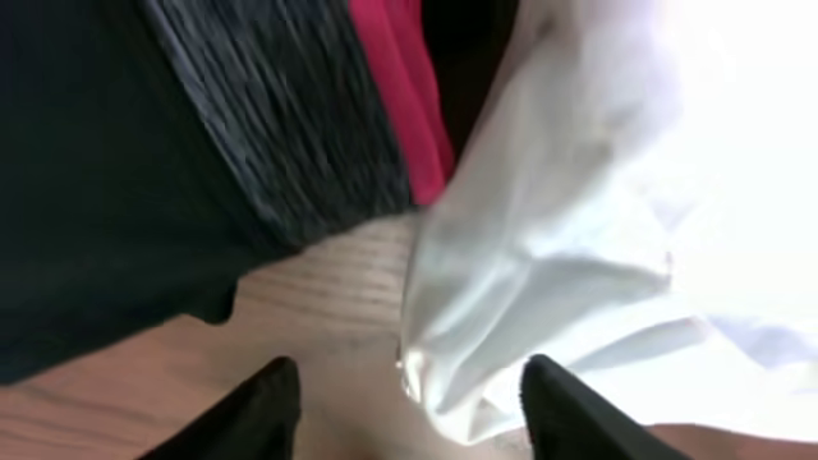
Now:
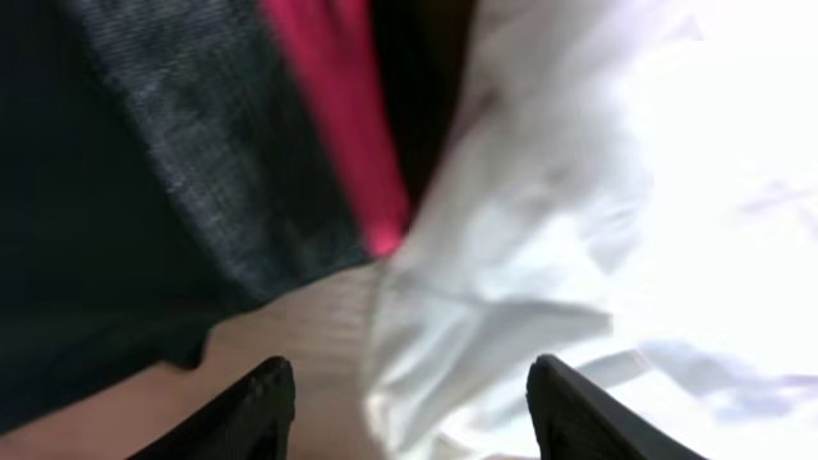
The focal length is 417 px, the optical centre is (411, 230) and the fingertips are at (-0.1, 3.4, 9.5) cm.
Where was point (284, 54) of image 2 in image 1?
out of view
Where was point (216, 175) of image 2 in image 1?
[243, 100]
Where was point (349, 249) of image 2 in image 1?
[388, 192]
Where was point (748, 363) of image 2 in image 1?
out of view
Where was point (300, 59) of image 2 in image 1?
out of view
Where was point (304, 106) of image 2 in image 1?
[342, 22]
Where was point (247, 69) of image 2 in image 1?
out of view
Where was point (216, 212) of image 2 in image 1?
[244, 143]
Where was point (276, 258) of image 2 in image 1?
[309, 199]
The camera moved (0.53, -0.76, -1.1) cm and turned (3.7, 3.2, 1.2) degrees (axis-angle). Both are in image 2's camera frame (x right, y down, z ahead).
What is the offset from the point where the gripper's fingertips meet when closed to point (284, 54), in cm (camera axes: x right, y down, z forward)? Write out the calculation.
In image 1: out of view, so can't triangulate
Estimated depth ≈ 9.3 cm
Right of the camera = (x - centre x) × depth / focal length = (284 - 411) × 9.3 / 417 = -2.8 cm
Down from the camera = (y - centre y) × depth / focal length = (54 - 230) × 9.3 / 417 = -3.9 cm
From the fingertips = (right, down, depth) - fingertips = (-2.8, -3.9, 9.3) - (-0.1, 3.4, 9.5) = (-2.7, -7.3, -0.2) cm
Would closing now pinch that exact spot? no
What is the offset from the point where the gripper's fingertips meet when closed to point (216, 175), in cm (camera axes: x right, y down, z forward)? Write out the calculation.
In image 1: (243, 100)
Lens distortion: small
Corrected for the turn = (243, 100) rotated by (-3.7, -3.2, -1.2) degrees = (216, 130)
Shift in y = 130 - 175 = -45 px
Pixels from centre = 130 - 230 = -100 px
Depth = (focal length × move down - pixels from centre × move ahead) / shift = (417 × (-0.76) - (-100) × (-1.1)) / (-45) = (-316.92 - 110) / (-45) = -426.92 / (-45) = 9.5 cm
Right of the camera = (x - centre x) × depth / focal length = (216 - 411) × 9.5 / 417 = -4.4 cm
Down from the camera = (y - centre y) × depth / focal length = (175 - 230) × 9.5 / 417 = -1.3 cm
From the fingertips = (right, down, depth) - fingertips = (-4.4, -1.3, 9.5) - (-0.1, 3.4, 9.5) = (-4.3, -4.7, 0.0) cm
Would closing now pinch that exact spot? no
